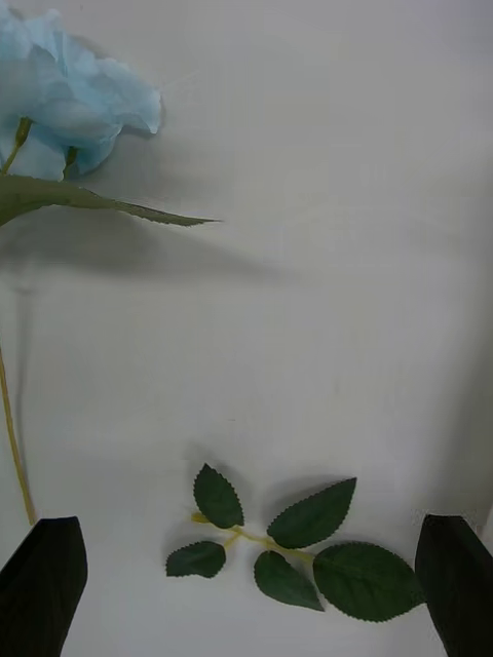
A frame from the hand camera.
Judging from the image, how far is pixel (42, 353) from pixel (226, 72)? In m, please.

0.167 m

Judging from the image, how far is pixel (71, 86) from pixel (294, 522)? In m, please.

0.232 m

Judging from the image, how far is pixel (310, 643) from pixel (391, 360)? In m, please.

0.197 m

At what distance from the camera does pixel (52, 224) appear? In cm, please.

19.9 cm

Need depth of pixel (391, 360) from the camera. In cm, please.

20.1 cm

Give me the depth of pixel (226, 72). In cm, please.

17.3 cm

